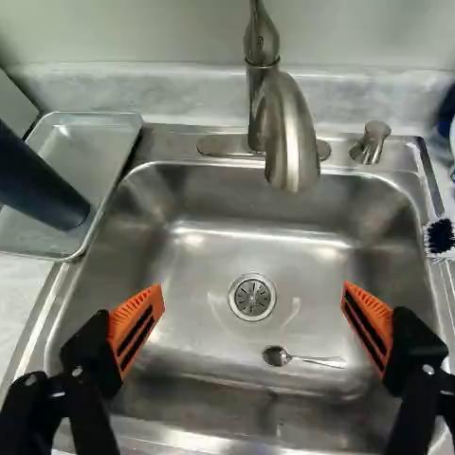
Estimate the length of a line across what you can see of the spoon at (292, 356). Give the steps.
Actual size ~ 16.4 cm
Opposite edges: (262, 355), (342, 359)
Size in the image = sqrt((342 - 262)**2 + (359 - 355)**2) = 80 px
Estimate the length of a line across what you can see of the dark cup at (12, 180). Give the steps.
Actual size ~ 8.0 cm
Opposite edges: (1, 202), (29, 148)
Size in the image = sqrt((29 - 1)**2 + (202 - 148)**2) = 61 px
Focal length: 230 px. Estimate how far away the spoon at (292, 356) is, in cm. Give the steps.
Distance from the camera = focal length * actual size / size in the image = 230 * 16.4 / 80 = 47.1 cm
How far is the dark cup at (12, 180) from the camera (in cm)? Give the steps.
Distance from the camera = focal length * actual size / size in the image = 230 * 8.0 / 61 = 30.2 cm
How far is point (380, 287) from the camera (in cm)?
44.0
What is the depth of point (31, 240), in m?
0.382
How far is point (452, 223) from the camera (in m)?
0.308
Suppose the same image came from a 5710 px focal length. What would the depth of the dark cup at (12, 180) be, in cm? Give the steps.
Distance from the camera = focal length * actual size / size in the image = 5710 * 8.0 / 61 = 748.9 cm
